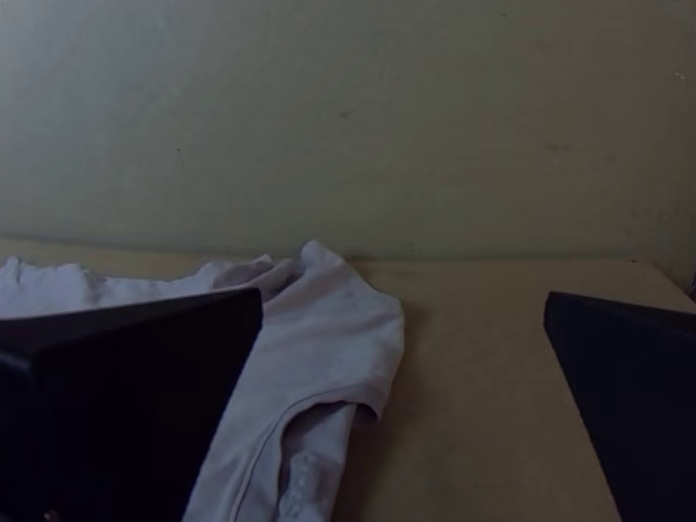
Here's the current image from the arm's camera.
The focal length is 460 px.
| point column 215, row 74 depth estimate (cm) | 56.2 |
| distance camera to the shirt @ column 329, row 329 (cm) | 40.5 |
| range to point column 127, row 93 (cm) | 60.1 |
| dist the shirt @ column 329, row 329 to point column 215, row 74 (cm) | 38.2 |
